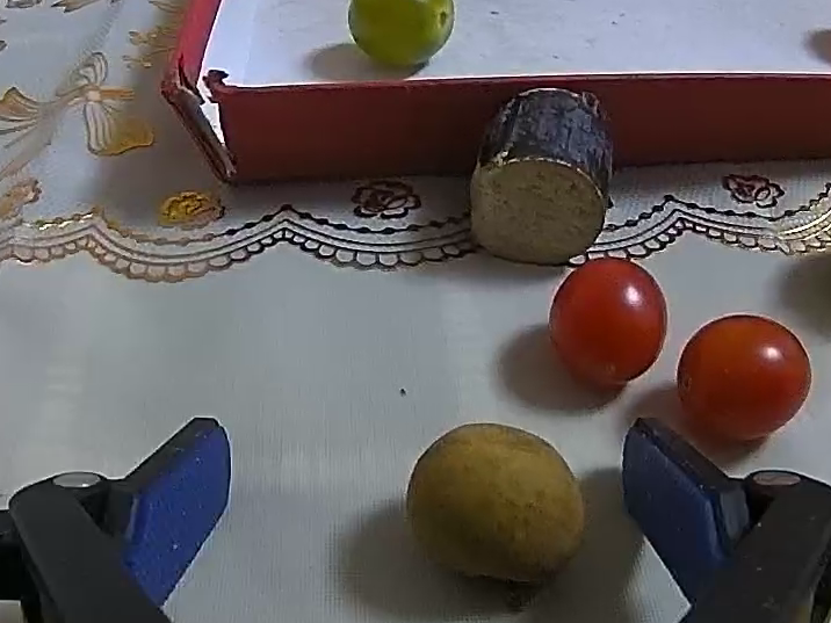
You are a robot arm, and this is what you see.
**Question:** Suppose a radar at the camera lens pinged once. Would the echo off the yellow-brown round fruit at (496, 518) arrive before the echo off the dark-barked cut stub?
**Answer:** yes

**Question:** To focus on the dark-barked cut stub instead of the yellow-brown round fruit at (496, 518), should a photographer set the lens nearer or farther?
**Answer:** farther

**Question:** Rotate this image 180 degrees: would the dark-barked cut stub then appear higher than the yellow-brown round fruit at (496, 518)?
**Answer:** no

